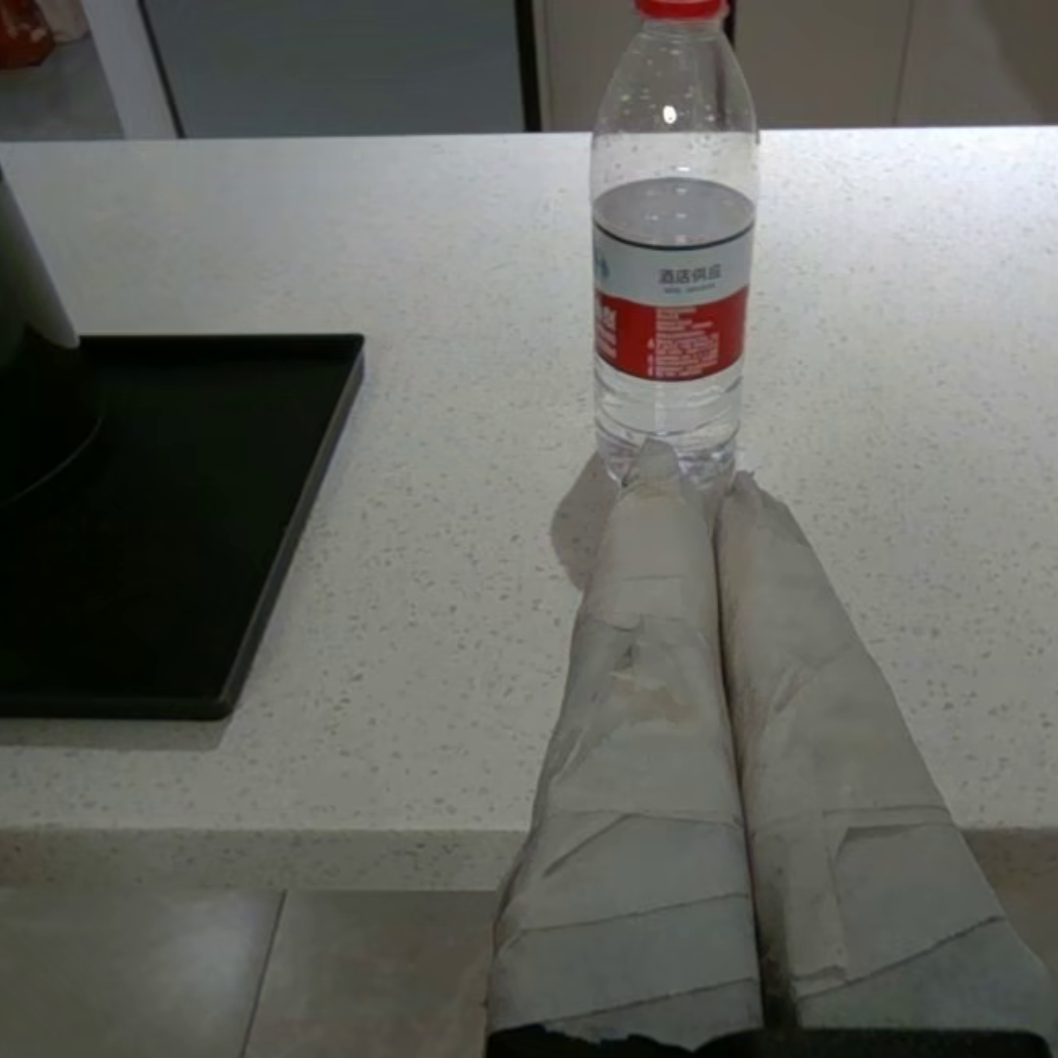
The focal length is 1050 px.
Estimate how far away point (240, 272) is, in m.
0.62
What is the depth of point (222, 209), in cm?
68.3
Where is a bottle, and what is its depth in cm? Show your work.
Position in the image: (674, 135)
Edge pixels: (594, 240), (752, 240)
Size in pixels = 752 − 594 = 158 px
Physical size ≈ 6.0 cm
Distance = focal length × physical size ÷ size in pixels = 1050 × 6.0 ÷ 158 = 39.9 cm
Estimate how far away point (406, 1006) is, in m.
1.12
